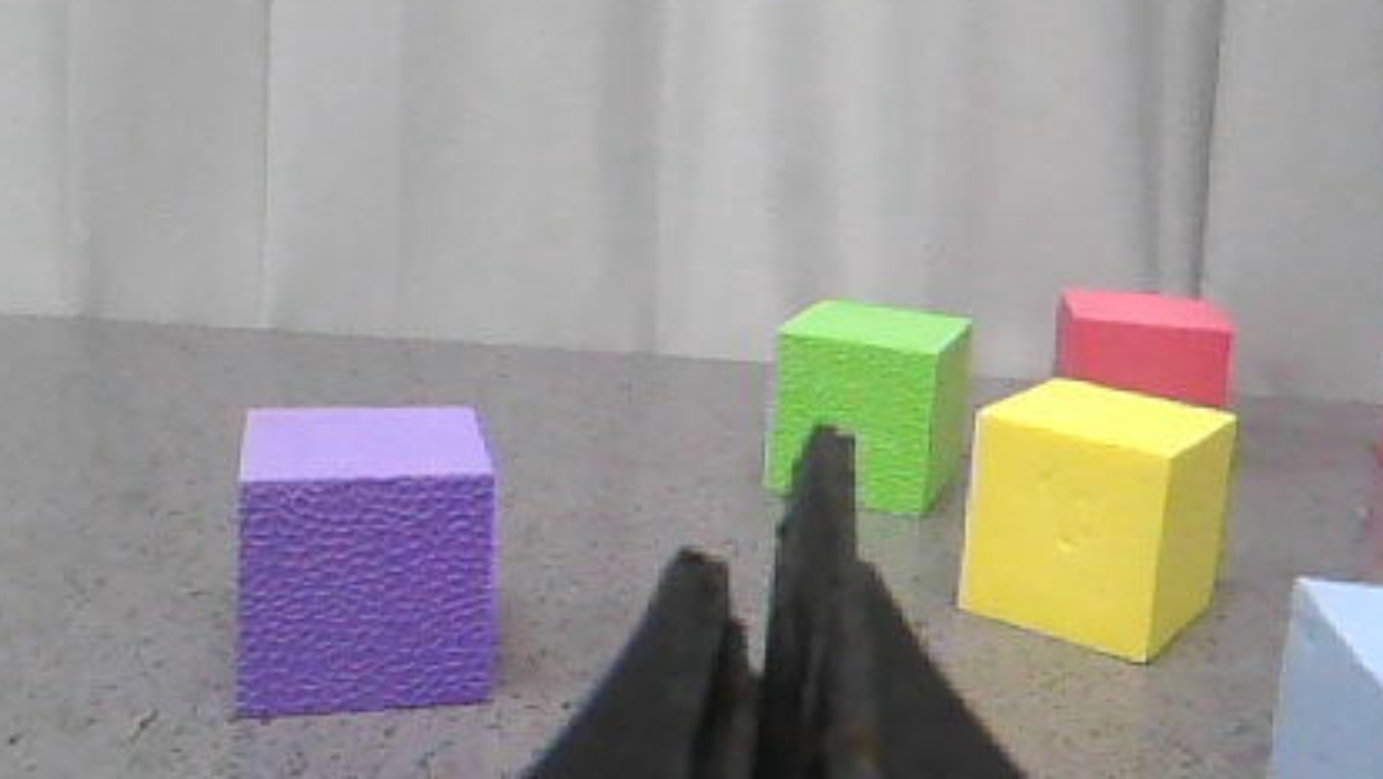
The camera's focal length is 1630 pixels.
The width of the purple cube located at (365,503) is 5.9 cm.
